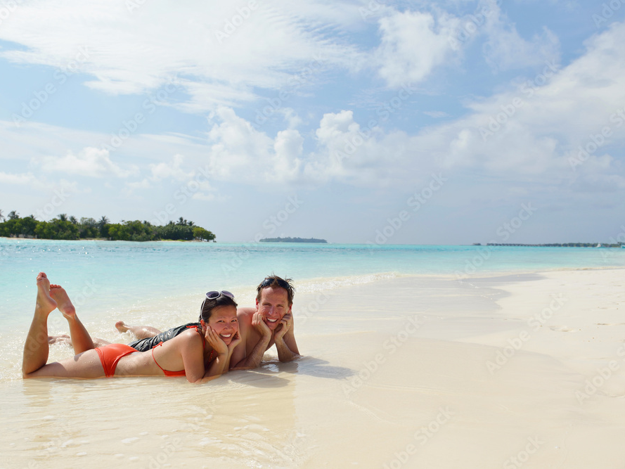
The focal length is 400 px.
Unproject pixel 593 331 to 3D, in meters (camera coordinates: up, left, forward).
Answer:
(-1.51, -4.36, 6.11)

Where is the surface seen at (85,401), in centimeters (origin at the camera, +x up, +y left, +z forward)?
(-153, 207, 377)

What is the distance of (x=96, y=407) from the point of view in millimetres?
3604

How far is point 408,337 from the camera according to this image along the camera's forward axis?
20.6 ft

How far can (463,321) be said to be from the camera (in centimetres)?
745

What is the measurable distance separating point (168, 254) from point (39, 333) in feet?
114

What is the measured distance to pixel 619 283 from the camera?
13.2m

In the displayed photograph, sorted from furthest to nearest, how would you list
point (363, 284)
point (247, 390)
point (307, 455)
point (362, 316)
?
1. point (363, 284)
2. point (362, 316)
3. point (247, 390)
4. point (307, 455)

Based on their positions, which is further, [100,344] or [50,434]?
[100,344]

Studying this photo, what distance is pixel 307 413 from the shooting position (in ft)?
11.0

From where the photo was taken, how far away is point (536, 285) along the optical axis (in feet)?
45.0

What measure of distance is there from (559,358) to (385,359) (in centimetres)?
213

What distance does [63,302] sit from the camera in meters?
4.84

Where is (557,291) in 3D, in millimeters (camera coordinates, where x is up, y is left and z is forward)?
(-1682, -7227, 11608)

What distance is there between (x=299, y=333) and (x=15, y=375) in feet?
12.8

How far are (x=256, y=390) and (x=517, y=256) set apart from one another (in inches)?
1970

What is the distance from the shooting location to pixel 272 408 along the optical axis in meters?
3.51

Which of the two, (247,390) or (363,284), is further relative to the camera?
(363,284)

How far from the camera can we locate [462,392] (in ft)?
12.3

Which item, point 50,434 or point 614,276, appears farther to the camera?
point 614,276

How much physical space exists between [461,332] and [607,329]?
7.27 ft

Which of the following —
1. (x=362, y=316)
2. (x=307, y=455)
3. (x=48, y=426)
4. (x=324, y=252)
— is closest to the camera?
(x=307, y=455)

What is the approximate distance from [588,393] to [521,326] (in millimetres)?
3356
